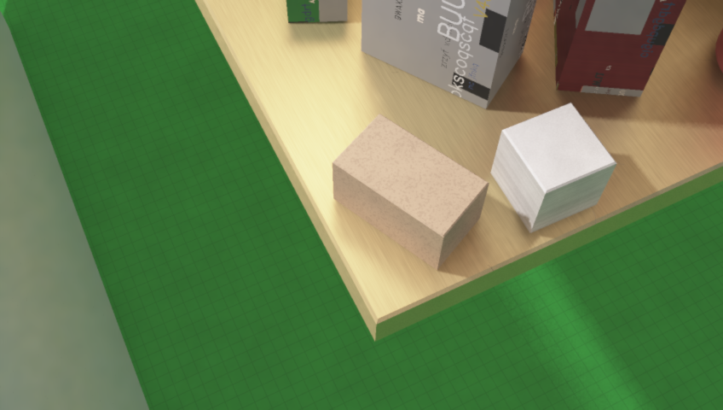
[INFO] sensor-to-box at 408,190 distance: 46.3 cm
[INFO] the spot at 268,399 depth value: 127.2 cm
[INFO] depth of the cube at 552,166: 46.5 cm
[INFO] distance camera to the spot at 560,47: 54.8 cm
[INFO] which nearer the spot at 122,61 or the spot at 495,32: the spot at 495,32
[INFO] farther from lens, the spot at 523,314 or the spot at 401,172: the spot at 523,314
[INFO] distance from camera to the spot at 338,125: 53.6 cm
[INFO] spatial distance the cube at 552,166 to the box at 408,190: 8.1 cm
